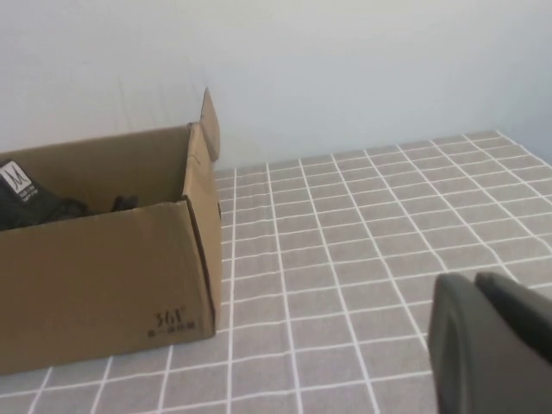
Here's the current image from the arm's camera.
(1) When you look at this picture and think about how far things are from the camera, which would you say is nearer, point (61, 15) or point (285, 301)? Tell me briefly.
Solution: Depth-wise, of point (61, 15) and point (285, 301), the nearer is point (285, 301).
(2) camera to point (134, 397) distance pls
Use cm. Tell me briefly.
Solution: From the viewpoint of this photo, point (134, 397) is 37.7 centimeters away.
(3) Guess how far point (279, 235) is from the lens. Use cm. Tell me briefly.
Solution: In camera coordinates, point (279, 235) has a depth of 57.2 centimeters.
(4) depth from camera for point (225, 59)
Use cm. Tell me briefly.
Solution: The range from the camera to point (225, 59) is 70.3 centimeters.
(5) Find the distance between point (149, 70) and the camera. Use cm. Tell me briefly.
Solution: Point (149, 70) is at a depth of 70.6 centimeters.
